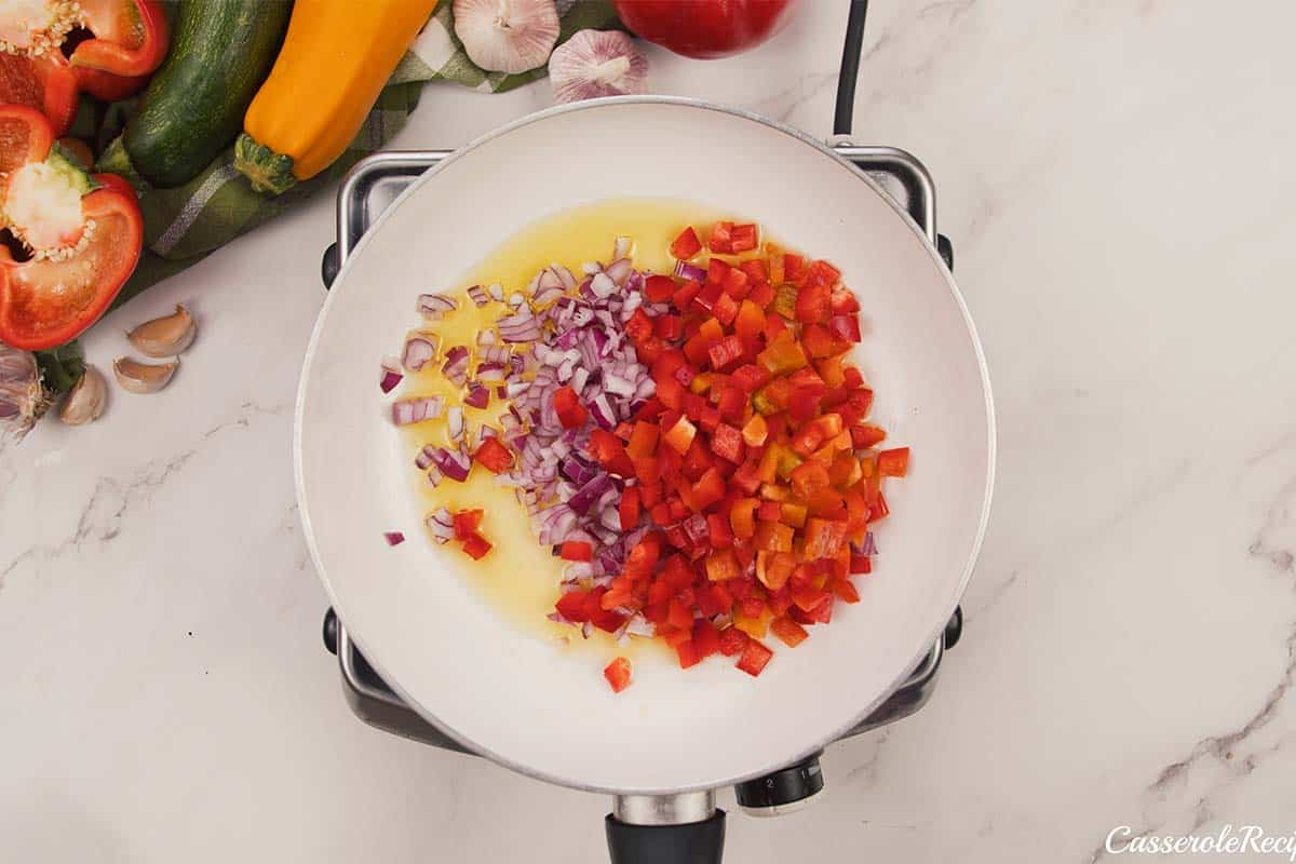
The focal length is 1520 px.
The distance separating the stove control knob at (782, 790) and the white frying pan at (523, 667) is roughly 120 mm.
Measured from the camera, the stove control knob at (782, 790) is 624 mm away.
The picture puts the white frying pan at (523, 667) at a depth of 648 mm.
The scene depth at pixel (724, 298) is 625 mm.
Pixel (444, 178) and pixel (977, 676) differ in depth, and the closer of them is pixel (444, 178).
